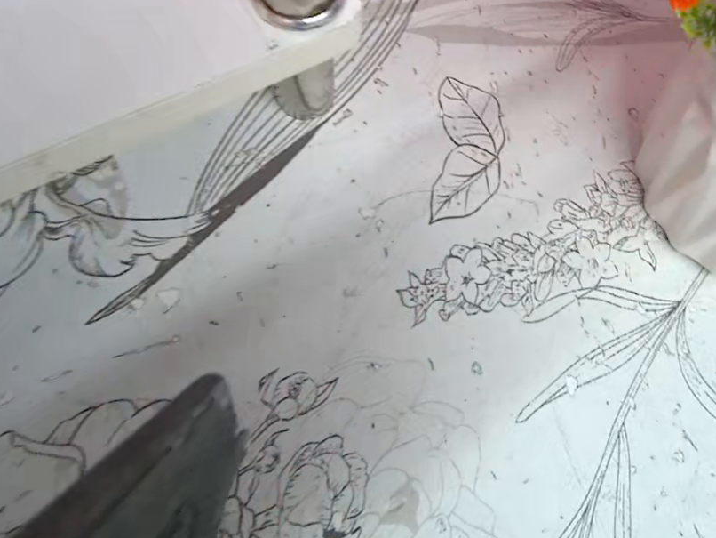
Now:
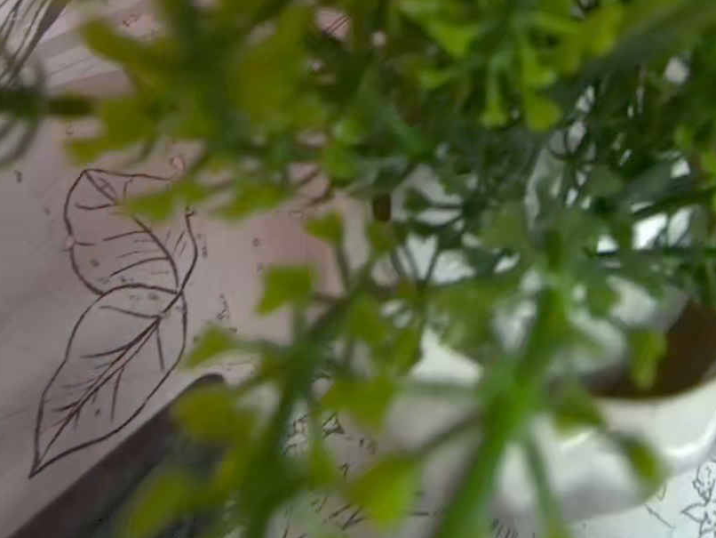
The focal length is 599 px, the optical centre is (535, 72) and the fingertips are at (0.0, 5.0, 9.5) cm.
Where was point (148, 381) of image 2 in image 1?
[482, 196]
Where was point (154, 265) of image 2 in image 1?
[483, 137]
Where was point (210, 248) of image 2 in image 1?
[512, 138]
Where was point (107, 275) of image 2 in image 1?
[461, 136]
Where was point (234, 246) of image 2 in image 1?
[523, 141]
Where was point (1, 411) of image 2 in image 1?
[413, 188]
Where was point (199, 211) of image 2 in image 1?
[508, 117]
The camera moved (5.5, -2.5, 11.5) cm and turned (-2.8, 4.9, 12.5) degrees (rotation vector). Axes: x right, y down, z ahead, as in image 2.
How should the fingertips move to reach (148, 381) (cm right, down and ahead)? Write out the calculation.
Same point in image 1: (482, 196)
Lens distortion: small
With the camera's turn undone = (482, 196) rotated by (2.8, -4.9, -12.5) degrees = (456, 181)
Shift in x = 456 - 148 = 308 px
Pixels from centre = 456 - 535 = -79 px
Depth = (focal length · move right - pixels from centre · move ahead) / shift = (599 · 5.5 - (-79) · 11.5) / 308 = (3294.5 - (-908.5)) / 308 = 4203 / 308 = 13.6 cm
Right of the camera ≈ -8.8 cm
Down from the camera ≈ 6.6 cm
Offset = (right, down, depth) - fingertips = (-8.8, 6.6, 13.6) - (0.0, 5.0, 9.5) = (-8.8, 1.6, 4.1) cm
Between the fingers? no
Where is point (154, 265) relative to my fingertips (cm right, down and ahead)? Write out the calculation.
Same point in image 1: (483, 137)
Lens distortion: small
With the camera's turn undone = (483, 137) rotated by (2.8, -4.9, -12.5) degrees = (444, 124)
Shift in x = 444 - 154 = 290 px
Pixels from centre = 444 - 535 = -91 px
Depth = (focal length · move right - pixels from centre · move ahead) / shift = (599 · 5.5 - (-91) · 11.5) / 290 = (3294.5 - (-1046.5)) / 290 = 4341 / 290 = 15.0 cm
Right of the camera ≈ -9.5 cm
Down from the camera ≈ 4.5 cm
Offset = (right, down, depth) - fingertips = (-9.5, 4.5, 15.0) - (0.0, 5.0, 9.5) = (-9.5, -0.5, 5.5) cm
Between the fingers? no
